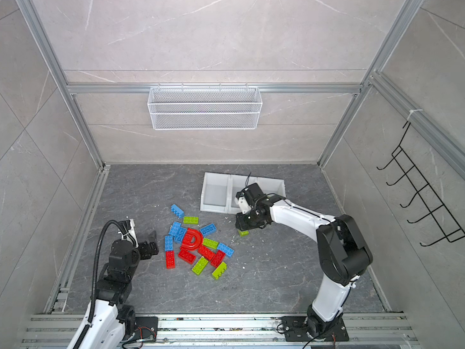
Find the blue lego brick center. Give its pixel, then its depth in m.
(209, 229), 0.965 m
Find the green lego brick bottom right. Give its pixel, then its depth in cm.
(219, 270), 84.8 cm
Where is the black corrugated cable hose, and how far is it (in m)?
(90, 310), 0.530 m
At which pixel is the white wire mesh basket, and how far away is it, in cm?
(182, 102), 93.5 cm
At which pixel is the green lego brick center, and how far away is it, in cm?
(209, 242), 93.7 cm
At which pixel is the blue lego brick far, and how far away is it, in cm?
(174, 208), 102.3 cm
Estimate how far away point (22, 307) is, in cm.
74.8
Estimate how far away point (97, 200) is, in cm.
110.1
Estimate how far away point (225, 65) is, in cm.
87.6
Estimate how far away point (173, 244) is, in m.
0.932
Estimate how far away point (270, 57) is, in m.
0.859
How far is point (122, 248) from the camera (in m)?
0.622
